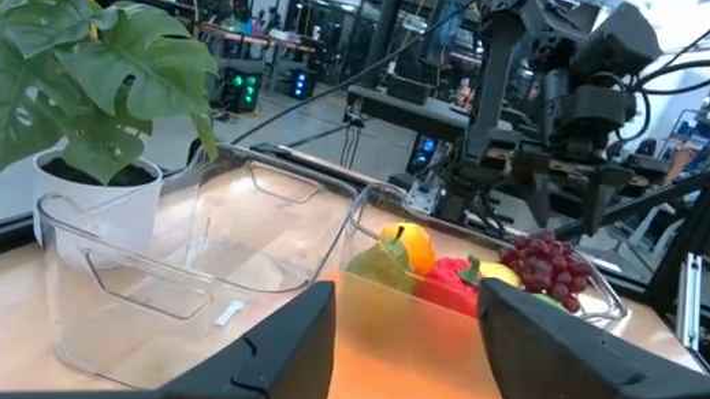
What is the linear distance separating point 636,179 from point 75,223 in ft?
1.643

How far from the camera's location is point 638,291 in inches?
27.17

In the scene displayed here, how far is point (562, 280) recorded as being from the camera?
439mm

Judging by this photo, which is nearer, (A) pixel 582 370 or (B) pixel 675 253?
(A) pixel 582 370

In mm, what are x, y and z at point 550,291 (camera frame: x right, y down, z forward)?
(195, 92, 432)

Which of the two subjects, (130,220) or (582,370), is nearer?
(582,370)

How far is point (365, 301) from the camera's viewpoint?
0.371 metres

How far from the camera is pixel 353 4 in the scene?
4596 mm

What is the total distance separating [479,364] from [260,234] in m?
0.303

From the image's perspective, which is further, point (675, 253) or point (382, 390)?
point (675, 253)

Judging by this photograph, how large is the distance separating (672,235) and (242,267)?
658 millimetres

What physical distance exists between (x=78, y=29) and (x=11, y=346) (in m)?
0.213

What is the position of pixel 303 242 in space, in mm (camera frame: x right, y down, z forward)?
(-65, 55, 559)

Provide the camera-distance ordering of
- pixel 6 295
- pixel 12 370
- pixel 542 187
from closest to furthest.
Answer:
pixel 12 370 → pixel 6 295 → pixel 542 187

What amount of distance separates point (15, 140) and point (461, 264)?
1.165ft

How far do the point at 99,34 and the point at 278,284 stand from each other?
0.265m

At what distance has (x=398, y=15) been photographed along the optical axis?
1.251 m

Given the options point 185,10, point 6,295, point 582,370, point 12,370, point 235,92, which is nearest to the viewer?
point 582,370

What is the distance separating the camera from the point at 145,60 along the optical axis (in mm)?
299

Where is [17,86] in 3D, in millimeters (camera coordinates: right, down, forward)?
(-208, -69, 278)

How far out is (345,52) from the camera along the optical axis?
4.742 meters

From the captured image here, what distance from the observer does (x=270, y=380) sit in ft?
0.195

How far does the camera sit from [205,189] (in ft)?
2.081
